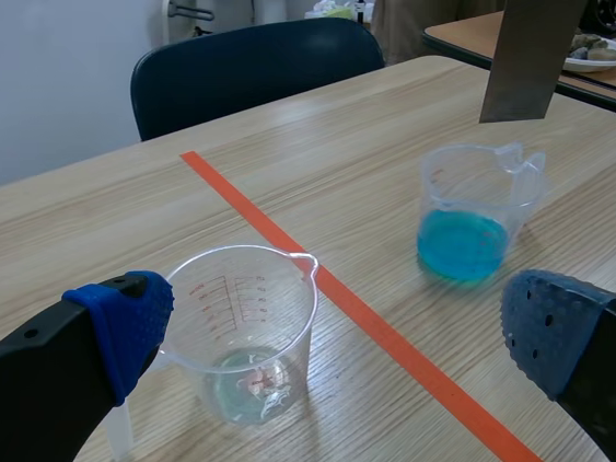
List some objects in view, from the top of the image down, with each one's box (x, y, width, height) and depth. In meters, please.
1. dark blue chair: [131, 18, 253, 122]; 0.609 m
2. clear plastic measuring cup: [417, 142, 131, 138]; 0.391 m
3. clear plastic measuring cup: [162, 245, 156, 179]; 0.305 m

